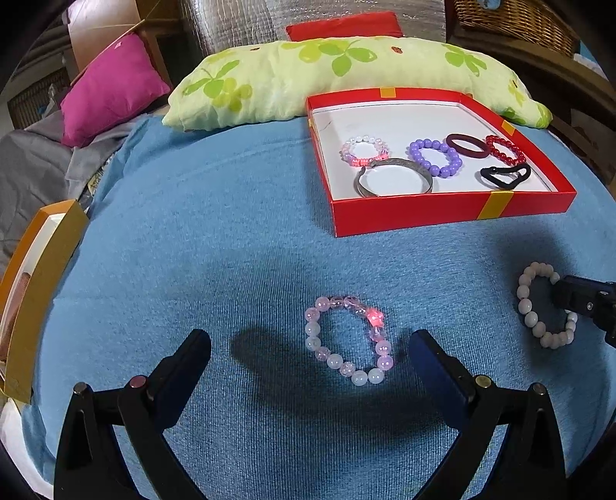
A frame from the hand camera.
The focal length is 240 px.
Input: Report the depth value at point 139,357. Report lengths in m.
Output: 0.128 metres.
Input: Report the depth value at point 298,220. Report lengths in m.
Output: 0.175 metres.
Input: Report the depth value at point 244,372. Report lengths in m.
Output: 0.115 metres.
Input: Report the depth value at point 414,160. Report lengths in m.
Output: 0.187 metres.
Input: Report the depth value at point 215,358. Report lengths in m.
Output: 0.122 metres.
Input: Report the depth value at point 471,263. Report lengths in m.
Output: 0.126 metres.
